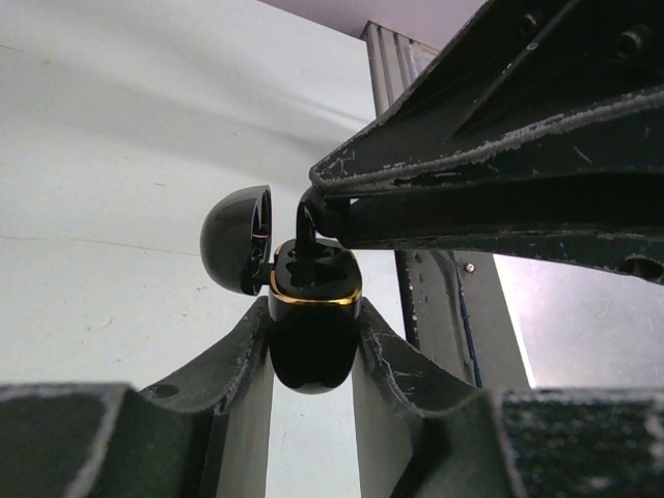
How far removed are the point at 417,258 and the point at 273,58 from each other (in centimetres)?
30.9

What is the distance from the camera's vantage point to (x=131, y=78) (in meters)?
0.44

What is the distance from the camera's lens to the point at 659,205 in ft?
0.33

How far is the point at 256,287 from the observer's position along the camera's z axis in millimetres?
102

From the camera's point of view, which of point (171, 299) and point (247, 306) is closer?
point (171, 299)

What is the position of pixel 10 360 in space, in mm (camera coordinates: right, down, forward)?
(-199, 69, 269)

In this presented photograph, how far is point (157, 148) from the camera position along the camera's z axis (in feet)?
1.32

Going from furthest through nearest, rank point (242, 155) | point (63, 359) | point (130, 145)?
point (242, 155), point (130, 145), point (63, 359)

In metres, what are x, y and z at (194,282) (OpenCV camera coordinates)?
(-0.108, 0.026, 0.348)

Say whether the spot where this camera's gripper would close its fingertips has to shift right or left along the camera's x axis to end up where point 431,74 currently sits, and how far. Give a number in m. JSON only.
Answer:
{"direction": "right", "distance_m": 0.033}

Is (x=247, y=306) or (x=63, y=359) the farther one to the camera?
(x=247, y=306)

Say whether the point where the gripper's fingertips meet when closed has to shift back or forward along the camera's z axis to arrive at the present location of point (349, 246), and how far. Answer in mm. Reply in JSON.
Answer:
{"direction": "back", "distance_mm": 18}

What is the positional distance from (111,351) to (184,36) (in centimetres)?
37.7

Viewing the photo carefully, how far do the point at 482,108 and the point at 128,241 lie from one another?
0.31 m

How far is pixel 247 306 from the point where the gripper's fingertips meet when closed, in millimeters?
218

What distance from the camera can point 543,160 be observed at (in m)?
0.10

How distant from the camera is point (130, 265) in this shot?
1.096 feet

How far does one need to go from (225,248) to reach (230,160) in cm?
35.3

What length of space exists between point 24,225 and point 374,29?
57.4cm

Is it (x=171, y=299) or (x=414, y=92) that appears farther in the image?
(x=171, y=299)

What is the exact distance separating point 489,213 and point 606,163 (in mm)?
30

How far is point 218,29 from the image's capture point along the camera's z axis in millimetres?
538

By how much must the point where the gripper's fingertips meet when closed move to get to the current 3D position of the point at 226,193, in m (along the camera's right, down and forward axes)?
(-0.092, -0.070, 0.260)

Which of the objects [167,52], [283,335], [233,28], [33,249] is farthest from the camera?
[233,28]

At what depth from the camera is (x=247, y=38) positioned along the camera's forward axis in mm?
552

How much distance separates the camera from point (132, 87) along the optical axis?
1.417 ft

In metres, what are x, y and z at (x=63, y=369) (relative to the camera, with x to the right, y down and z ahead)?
(-0.171, 0.077, 0.278)
